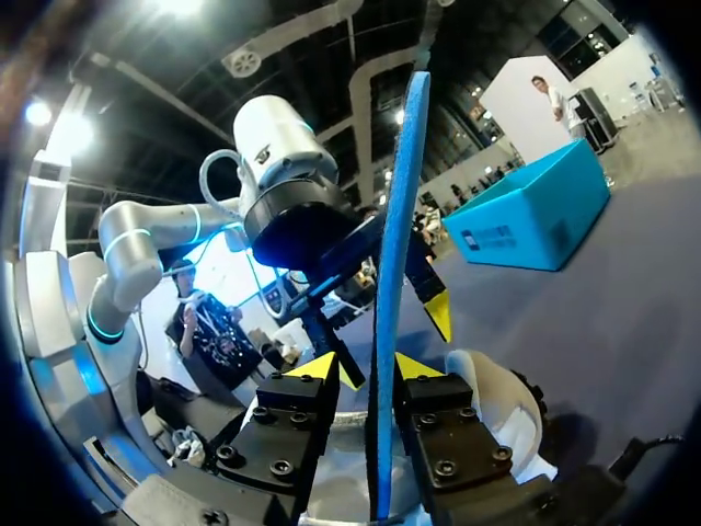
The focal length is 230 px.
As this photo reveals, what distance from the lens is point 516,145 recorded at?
441.3 centimetres

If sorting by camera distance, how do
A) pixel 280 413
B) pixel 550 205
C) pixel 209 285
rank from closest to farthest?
pixel 280 413 → pixel 550 205 → pixel 209 285

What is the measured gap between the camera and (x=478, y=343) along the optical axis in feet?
0.93

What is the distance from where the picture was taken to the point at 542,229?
267mm

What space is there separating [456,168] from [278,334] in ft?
23.77

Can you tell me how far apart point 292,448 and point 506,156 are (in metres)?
7.83

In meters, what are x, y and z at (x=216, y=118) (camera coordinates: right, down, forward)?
(-3.751, -3.782, 3.947)

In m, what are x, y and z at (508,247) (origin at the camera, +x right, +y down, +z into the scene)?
(0.271, -0.042, 0.375)

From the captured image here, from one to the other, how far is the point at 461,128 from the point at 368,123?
3150 millimetres

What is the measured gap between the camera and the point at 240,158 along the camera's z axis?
222 millimetres

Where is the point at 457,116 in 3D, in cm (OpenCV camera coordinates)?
(308.0, -514.1, 607.2)

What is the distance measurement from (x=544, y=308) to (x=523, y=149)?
637.8cm

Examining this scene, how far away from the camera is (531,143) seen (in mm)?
3893

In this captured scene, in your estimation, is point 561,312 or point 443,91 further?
point 443,91

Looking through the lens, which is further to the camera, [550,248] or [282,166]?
[550,248]

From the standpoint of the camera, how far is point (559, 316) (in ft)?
0.66

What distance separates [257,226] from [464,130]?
8.37m

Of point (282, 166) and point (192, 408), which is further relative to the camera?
point (192, 408)

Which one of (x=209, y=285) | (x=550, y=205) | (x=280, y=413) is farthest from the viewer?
(x=209, y=285)

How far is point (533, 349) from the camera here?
195mm

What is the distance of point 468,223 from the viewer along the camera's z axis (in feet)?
1.58

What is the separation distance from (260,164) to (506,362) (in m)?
0.34

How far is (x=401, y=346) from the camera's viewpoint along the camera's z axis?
0.43 metres
